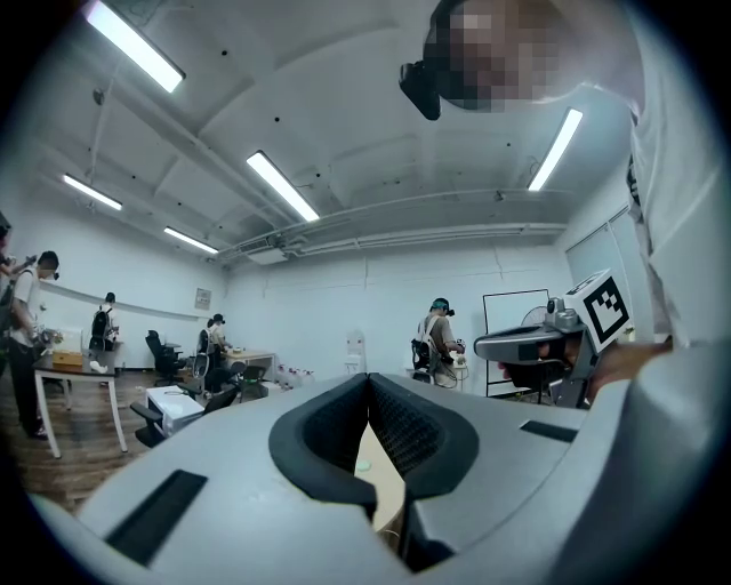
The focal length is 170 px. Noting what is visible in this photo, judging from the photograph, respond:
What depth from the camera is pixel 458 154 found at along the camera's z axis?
2.17 metres

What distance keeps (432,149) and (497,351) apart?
3121mm

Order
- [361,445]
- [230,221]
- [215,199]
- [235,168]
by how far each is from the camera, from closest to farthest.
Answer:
1. [361,445]
2. [235,168]
3. [215,199]
4. [230,221]

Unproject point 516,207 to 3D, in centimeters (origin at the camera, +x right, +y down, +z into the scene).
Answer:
(309.4, -168.7, 263.7)

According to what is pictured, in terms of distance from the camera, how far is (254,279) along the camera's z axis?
4.27m

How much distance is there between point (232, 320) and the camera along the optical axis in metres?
4.18

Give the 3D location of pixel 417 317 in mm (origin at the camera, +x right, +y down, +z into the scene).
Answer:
(924, 473, 2932)

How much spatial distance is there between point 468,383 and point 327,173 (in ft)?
13.85

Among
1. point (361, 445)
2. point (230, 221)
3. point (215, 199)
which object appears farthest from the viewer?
point (230, 221)

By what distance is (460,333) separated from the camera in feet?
8.75

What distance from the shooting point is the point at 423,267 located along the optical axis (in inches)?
122.63

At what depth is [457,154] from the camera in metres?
2.17

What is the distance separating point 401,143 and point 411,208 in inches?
50.51

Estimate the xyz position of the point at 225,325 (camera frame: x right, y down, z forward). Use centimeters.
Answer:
(-407.9, 102.8, 422.0)

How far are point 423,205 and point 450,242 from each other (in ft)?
2.97

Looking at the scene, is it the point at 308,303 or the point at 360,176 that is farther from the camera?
the point at 308,303

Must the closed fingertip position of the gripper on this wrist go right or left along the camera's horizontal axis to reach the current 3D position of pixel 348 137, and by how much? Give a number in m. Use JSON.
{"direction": "left", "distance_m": 0.229}

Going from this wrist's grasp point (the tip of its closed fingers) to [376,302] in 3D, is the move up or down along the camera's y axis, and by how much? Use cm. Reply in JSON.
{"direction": "down", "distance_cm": 17.3}

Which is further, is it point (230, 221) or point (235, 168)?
point (230, 221)

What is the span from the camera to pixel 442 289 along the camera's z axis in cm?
292.3

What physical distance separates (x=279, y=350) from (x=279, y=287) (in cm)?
148.6

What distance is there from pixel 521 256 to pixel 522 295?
924 mm

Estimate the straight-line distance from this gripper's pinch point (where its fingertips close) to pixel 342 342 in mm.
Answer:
3242

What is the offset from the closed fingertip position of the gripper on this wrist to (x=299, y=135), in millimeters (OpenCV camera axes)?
(-899, -2185, 1707)

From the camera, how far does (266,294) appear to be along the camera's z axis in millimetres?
4008

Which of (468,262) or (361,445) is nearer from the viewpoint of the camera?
(361,445)

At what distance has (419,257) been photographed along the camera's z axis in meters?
3.18
